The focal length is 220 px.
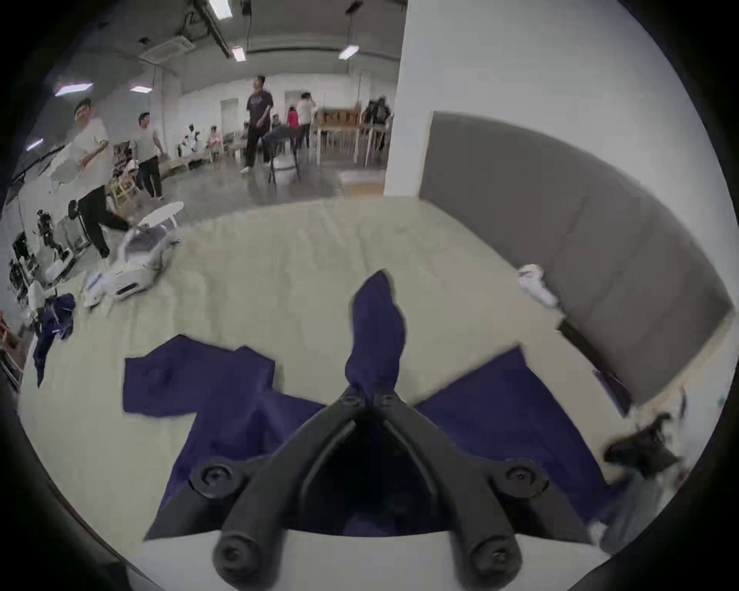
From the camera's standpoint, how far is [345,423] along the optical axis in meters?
0.077

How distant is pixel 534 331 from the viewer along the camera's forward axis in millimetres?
366

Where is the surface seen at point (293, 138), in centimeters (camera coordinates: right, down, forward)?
(-89.8, -184.1, 201.9)

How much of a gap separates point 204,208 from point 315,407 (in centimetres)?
285.5

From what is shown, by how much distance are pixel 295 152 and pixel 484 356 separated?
9.363 feet

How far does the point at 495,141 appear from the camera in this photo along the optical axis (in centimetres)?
45.0

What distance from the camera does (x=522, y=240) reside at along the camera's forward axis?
19.15 inches

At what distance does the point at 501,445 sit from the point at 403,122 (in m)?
1.291

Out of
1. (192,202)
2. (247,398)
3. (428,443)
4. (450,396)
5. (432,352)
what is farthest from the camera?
(192,202)

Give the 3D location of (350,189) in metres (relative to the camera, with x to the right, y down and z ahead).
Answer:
(-0.228, -1.215, 2.291)

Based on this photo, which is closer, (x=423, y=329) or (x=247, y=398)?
(x=247, y=398)

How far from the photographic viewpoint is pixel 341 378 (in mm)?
274

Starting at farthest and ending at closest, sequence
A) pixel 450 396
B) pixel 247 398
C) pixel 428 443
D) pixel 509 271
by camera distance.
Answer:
pixel 509 271, pixel 450 396, pixel 247 398, pixel 428 443

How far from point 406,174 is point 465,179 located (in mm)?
487

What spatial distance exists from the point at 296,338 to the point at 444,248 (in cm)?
43.0

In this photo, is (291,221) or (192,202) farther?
(192,202)

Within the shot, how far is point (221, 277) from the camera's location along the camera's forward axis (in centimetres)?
38.7

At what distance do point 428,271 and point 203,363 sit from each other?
456 millimetres

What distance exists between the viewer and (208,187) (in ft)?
8.584

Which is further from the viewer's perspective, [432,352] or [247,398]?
[432,352]

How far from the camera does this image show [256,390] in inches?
9.38

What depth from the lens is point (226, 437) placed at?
183 mm

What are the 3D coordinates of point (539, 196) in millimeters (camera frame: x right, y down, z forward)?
(420, -248, 397)
